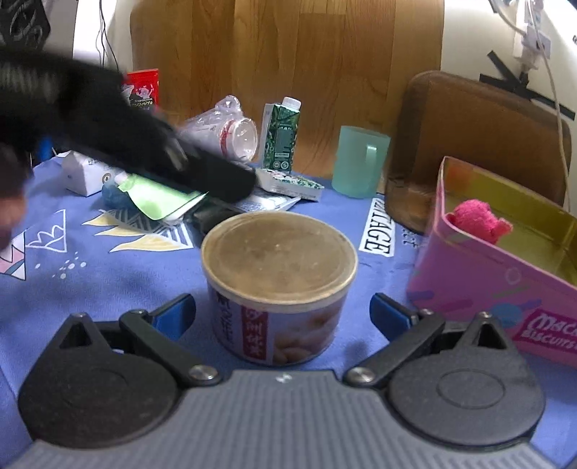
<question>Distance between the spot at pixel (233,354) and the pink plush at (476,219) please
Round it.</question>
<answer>I get 25 cm.</answer>
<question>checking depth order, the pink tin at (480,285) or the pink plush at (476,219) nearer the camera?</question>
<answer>the pink tin</answer>
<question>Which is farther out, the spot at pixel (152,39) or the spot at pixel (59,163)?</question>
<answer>That would be the spot at pixel (152,39).</answer>
